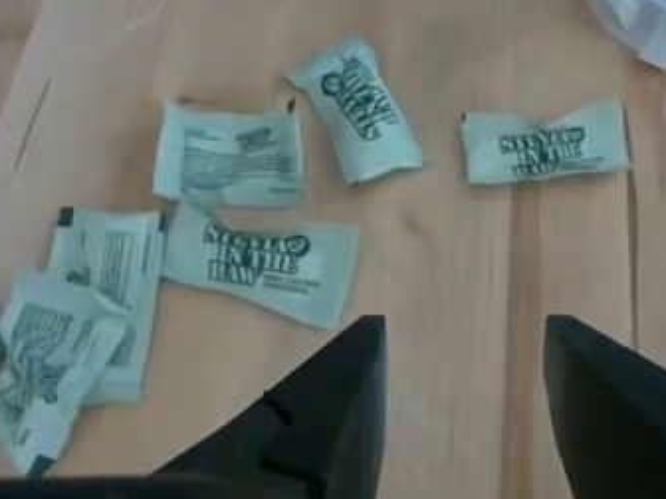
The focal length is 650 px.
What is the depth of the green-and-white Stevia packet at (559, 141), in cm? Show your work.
Actual size ≈ 6.1 cm
Endpoints: (466, 150), (625, 135)
Size in pixels = √((625 - 466)² + (150 - 135)²) = 160 px
Depth = focal length · actual size / size in pixels = 650 · 6.1 / 160 = 24.8 cm
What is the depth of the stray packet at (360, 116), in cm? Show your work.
Actual size ≈ 2.6 cm
Endpoints: (329, 134), (393, 98)
Size in pixels = √((393 - 329)² + (134 - 98)²) = 73 px
Depth = focal length · actual size / size in pixels = 650 · 2.6 / 73 = 23.2 cm
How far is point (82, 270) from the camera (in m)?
0.197
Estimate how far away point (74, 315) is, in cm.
18.9
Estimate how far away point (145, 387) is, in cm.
19.0
